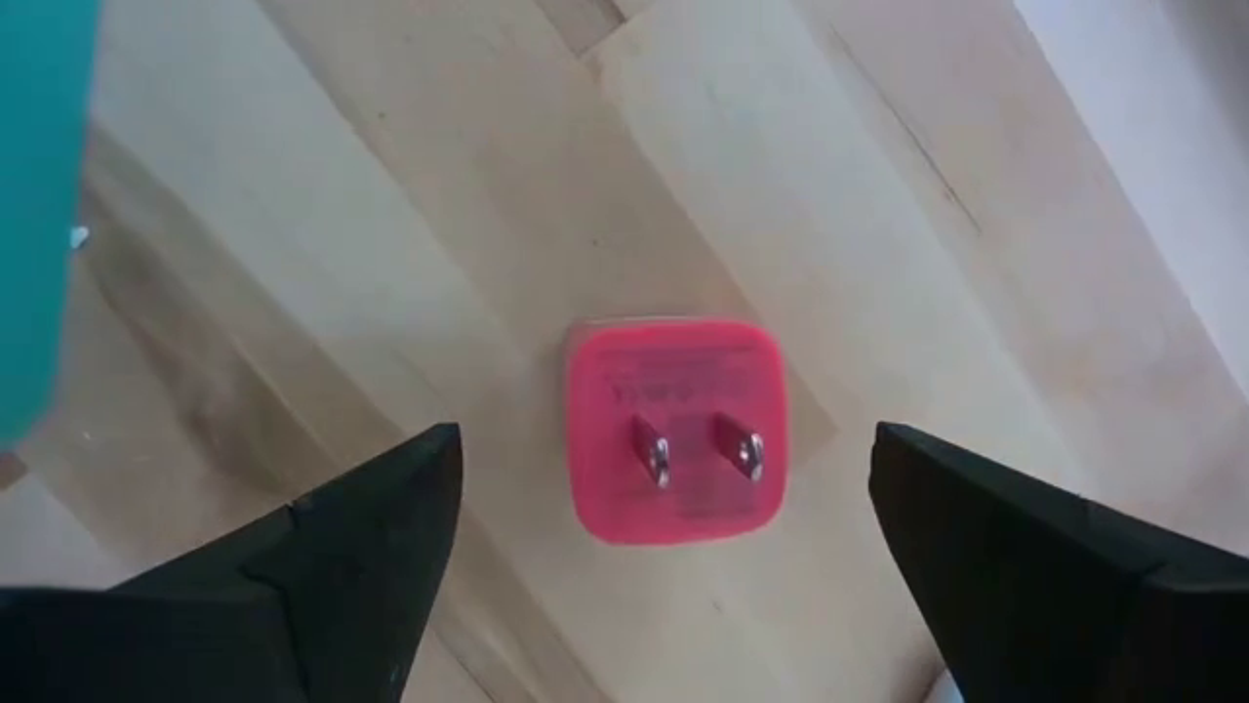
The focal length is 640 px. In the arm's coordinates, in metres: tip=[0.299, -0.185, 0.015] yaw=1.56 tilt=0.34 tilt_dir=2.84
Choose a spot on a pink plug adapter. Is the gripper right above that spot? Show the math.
Pink plug adapter: at (678, 428)
Spot straight below the gripper: (682, 454)
Error right in the picture ≈ -0.003 m
Error up in the picture ≈ 0.007 m
Picture right, in the arm's axes = (cos(yaw), sin(yaw)) = (cos(1.56), sin(1.56)) = (0.011, 1.000)
Picture up, in the arm's axes = (-sin(yaw), cos(yaw)) = (-1.000, 0.011)
Move = error right · picture right + error up · picture up = -0.003 · (0.011, 1.000) + 0.007 · (-1.000, 0.011) = (-0.007, -0.003) m
Target = tip + move = (0.299, -0.185) + (-0.007, -0.003) = (0.292, -0.188) m
Length of the move = √((-0.007)² + (-0.003)²) = 0.008 m
Lined up (within 0.02 m)? 0.008 < 0.02, so yes
